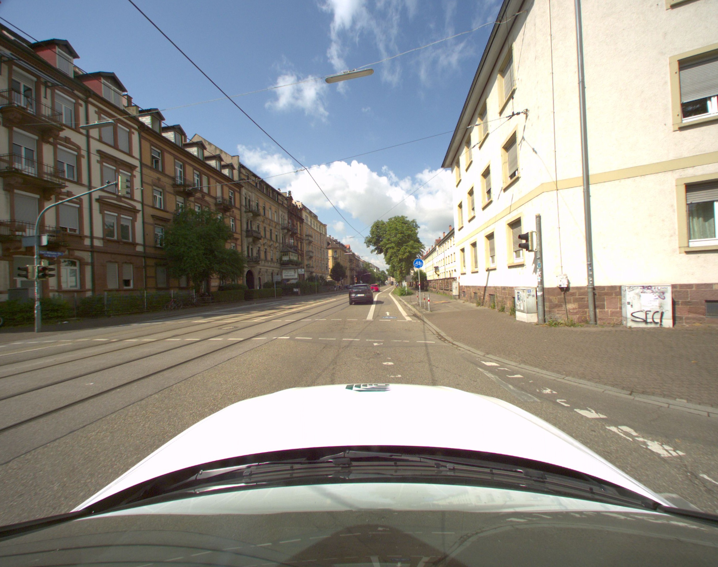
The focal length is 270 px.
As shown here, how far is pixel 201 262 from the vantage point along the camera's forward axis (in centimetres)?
2246

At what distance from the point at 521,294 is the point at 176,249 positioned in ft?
77.8

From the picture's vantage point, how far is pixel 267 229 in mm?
45711

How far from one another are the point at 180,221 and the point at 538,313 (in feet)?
86.8

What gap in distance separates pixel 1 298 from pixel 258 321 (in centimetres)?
1541

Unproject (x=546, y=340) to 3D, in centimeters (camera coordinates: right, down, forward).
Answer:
(430, 135, 633)

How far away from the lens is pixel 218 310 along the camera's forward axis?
67.0 feet

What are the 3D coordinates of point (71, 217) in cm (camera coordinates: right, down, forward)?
(-1995, -436, 1833)

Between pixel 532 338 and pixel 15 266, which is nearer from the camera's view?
pixel 532 338

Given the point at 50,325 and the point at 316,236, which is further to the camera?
the point at 316,236

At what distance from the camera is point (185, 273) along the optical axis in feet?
74.5

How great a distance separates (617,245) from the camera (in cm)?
721

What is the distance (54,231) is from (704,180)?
30.1m

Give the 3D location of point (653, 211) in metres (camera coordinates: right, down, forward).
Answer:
(7.40, -1.78, 6.86)

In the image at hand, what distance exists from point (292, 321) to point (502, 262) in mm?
9263

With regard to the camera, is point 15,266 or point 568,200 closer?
point 568,200

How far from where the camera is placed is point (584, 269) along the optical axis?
296 inches

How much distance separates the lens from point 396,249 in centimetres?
3717

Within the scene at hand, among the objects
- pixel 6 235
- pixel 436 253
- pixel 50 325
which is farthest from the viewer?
pixel 436 253

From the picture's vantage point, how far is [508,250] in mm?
10561

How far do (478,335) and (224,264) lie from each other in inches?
902

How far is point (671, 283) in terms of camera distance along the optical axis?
6706 millimetres

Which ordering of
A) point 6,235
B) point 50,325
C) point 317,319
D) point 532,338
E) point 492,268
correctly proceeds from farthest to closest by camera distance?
1. point 6,235
2. point 50,325
3. point 492,268
4. point 317,319
5. point 532,338
